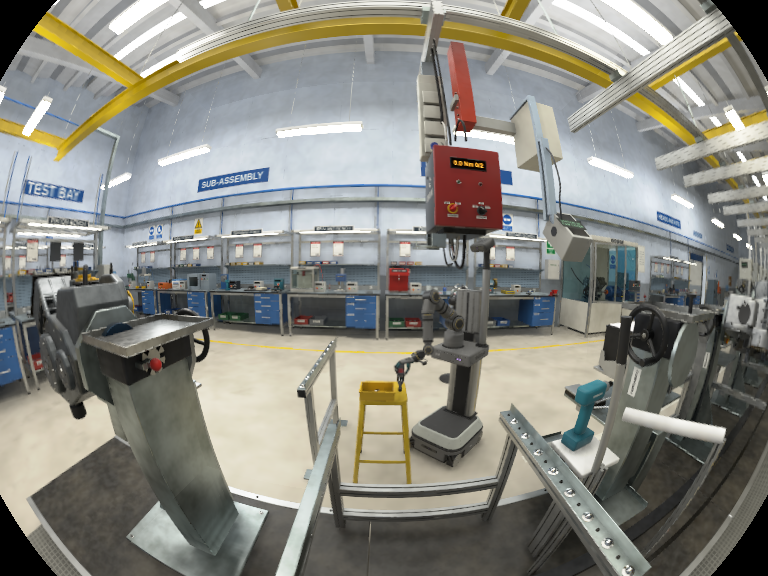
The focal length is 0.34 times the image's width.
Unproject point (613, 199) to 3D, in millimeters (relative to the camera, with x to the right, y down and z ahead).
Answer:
(6700, -2583, 5289)

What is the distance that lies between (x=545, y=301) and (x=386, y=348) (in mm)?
3457

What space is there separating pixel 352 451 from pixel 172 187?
792.8 centimetres

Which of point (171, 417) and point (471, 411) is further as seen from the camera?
point (471, 411)

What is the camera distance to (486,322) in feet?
5.278

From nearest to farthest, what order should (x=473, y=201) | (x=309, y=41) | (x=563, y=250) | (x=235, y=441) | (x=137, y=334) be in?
(x=137, y=334) → (x=563, y=250) → (x=473, y=201) → (x=235, y=441) → (x=309, y=41)

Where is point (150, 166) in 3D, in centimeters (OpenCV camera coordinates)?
(-732.0, -380.9, 528.0)

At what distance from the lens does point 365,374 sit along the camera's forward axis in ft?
10.677

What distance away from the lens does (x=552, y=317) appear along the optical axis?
4828 millimetres

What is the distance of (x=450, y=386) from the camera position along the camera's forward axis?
1889 millimetres

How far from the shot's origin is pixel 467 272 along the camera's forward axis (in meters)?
5.455

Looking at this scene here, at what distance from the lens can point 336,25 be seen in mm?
1492

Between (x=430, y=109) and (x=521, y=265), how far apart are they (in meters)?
5.207

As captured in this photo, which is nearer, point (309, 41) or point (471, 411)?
point (471, 411)

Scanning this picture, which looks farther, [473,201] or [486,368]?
[486,368]

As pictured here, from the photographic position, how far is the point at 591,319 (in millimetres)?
4395

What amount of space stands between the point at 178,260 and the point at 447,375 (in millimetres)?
7000

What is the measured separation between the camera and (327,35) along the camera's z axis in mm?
1611

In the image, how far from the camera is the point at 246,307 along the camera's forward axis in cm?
560.8

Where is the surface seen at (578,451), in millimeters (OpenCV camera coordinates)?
(623, 524, 562)

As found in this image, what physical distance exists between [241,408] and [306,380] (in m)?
1.440

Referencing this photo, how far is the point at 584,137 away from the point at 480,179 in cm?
781.6

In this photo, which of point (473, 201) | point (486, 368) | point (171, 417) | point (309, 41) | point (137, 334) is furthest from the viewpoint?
point (309, 41)
